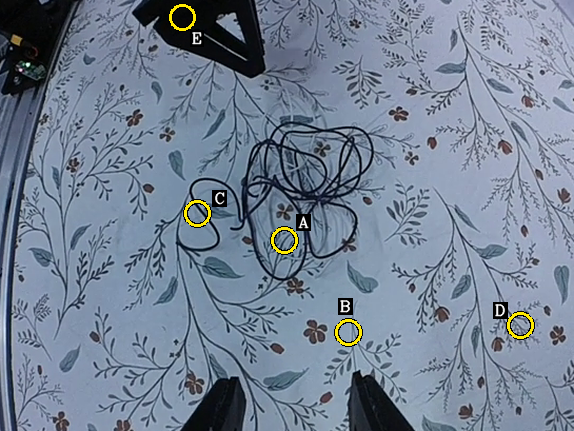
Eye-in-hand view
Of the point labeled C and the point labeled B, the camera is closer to the point labeled B.
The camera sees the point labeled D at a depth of 230 millimetres.
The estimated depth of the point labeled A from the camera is 268 millimetres.
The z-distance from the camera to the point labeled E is 203 millimetres.
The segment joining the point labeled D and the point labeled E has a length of 330 millimetres.
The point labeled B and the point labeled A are 82 millimetres apart.
